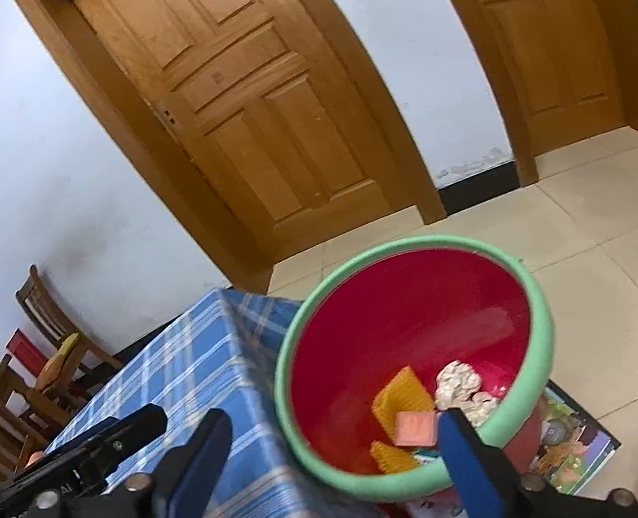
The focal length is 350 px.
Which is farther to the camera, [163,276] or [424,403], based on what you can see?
[163,276]

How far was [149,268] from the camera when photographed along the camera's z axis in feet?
5.067

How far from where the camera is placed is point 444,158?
121.8 cm

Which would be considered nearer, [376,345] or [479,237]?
[376,345]

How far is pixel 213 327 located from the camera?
413 millimetres

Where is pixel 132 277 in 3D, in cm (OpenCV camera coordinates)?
(-94.3, 5.8, 157.2)

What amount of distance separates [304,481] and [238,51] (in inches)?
58.25

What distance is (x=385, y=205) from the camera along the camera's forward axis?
1566 mm

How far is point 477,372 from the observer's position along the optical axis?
409 millimetres

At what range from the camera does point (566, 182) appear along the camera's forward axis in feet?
3.661

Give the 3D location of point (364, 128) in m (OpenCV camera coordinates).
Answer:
(0.182, -0.556, 1.377)

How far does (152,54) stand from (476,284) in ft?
5.224

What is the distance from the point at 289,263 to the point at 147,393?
1.353m

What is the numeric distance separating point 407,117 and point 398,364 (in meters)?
0.993

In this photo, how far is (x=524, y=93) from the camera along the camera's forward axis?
1.226 m

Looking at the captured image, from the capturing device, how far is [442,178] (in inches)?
49.72

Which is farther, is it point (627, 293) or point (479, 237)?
point (479, 237)
